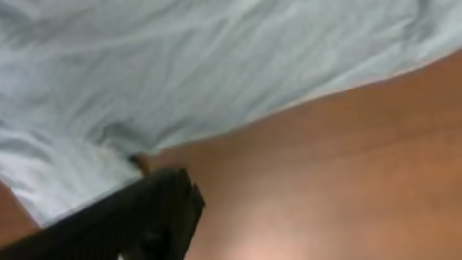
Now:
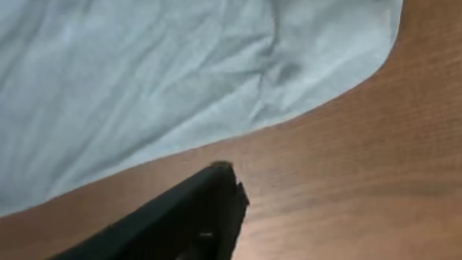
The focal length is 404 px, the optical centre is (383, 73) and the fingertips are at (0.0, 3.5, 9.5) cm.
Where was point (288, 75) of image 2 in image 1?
[423, 39]
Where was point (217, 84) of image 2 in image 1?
[375, 45]
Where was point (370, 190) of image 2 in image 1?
[460, 122]
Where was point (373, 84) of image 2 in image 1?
out of view
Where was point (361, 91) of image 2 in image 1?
out of view
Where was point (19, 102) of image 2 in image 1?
[244, 55]
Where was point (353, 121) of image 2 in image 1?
[456, 72]
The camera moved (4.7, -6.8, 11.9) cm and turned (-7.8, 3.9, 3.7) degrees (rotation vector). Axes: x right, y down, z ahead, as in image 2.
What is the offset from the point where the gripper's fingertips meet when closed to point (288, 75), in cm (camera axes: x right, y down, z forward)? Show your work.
Match in image 1: (423, 39)
Lens distortion: small
With the camera's turn undone = (423, 39) rotated by (7.8, -3.9, -3.7) degrees = (392, -19)
Parallax in x = 392 - 288 = 104 px
Pixels from centre = 392 - 383 = 9 px
Depth = (focal length · move right - pixels from centre · move ahead) / parallax = (404 · 4.7 - 9 · 11.9) / 104 = (1898.8 - 107.1) / 104 = 1791.7 / 104 = 17.2 cm
Right of the camera = (x - centre x) · depth / focal length = (288 - 383) · 17.2 / 404 = -4.0 cm
Down from the camera = (y - centre y) · depth / focal length = (75 - 73) · 17.2 / 404 = 0.1 cm
Offset = (right, down, depth) - fingertips = (-4.0, 0.1, 17.2) - (0.0, 3.5, 9.5) = (-4.0, -3.4, 7.7) cm
Between the fingers? no
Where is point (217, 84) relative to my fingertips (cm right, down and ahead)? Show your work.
Match in image 1: (375, 45)
Lens distortion: small
With the camera's turn undone = (375, 45) rotated by (7.8, -3.9, -3.7) degrees = (343, -10)
Parallax in x = 343 - 217 = 126 px
Pixels from centre = 343 - 383 = -40 px
Depth = (focal length · move right - pixels from centre · move ahead) / parallax = (404 · 4.7 - (-40) · 11.9) / 126 = (1898.8 - (-476)) / 126 = 2374.8 / 126 = 18.8 cm
Right of the camera = (x - centre x) · depth / focal length = (217 - 383) · 18.8 / 404 = -7.7 cm
Down from the camera = (y - centre y) · depth / focal length = (84 - 73) · 18.8 / 404 = 0.5 cm
Offset = (right, down, depth) - fingertips = (-7.7, 0.5, 18.8) - (0.0, 3.5, 9.5) = (-7.7, -3.0, 9.3) cm
Between the fingers? no
